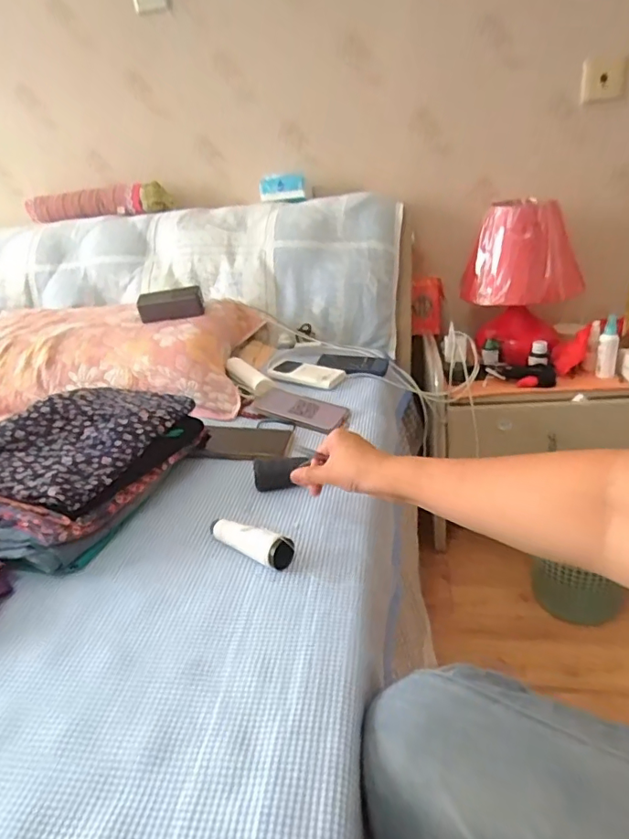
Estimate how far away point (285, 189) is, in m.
1.265
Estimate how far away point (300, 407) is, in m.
0.897
